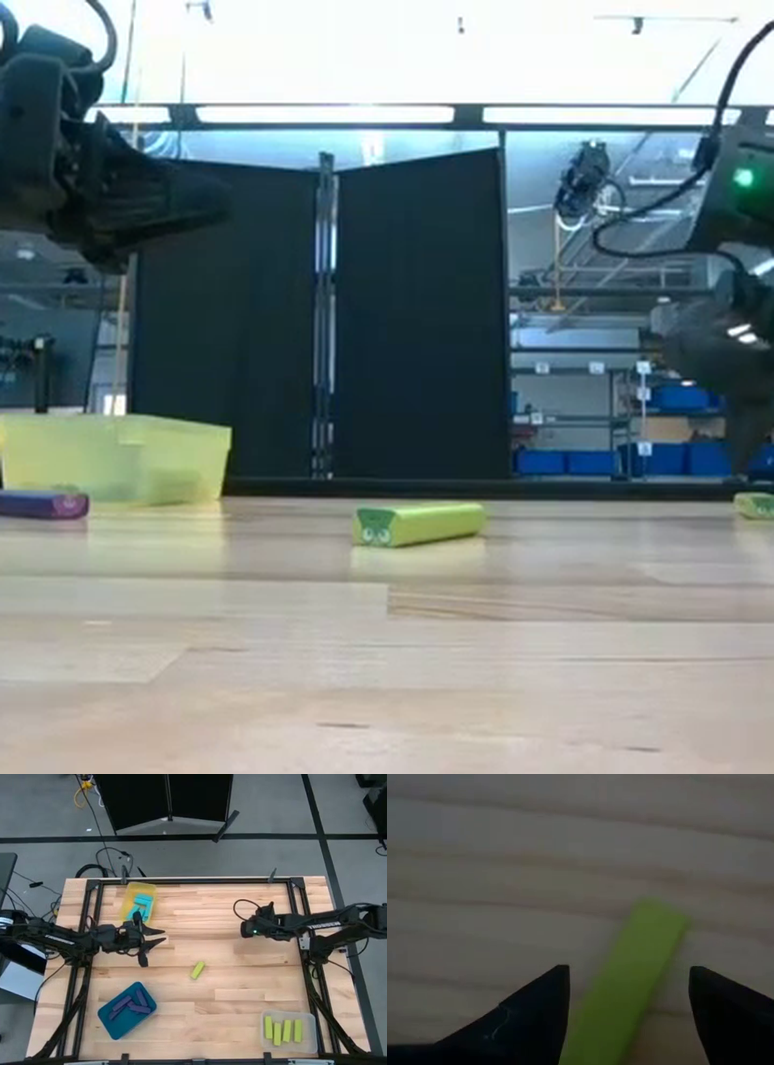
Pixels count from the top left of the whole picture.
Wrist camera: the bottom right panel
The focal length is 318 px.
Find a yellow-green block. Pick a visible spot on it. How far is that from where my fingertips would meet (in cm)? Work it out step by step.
Where the fingertips would meet: pixel (632, 975), depth: about 10.9 cm
Yellow-green block: pixel (642, 954), depth: about 12.7 cm
Forward = object depth - fingertip depth = 12.7 - 10.9 = 1.8 cm
Right of the fingertips: about 0.6 cm
Down from the fingertips: about -0.5 cm
Distance = sqrt(forward^2 + right^2 + down^2) = sqrt(1.8^2 + 0.6^2 + (-0.5)^2) = 2.0 cm
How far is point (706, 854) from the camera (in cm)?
15.1
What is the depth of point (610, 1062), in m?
0.117
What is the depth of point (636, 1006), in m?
0.122
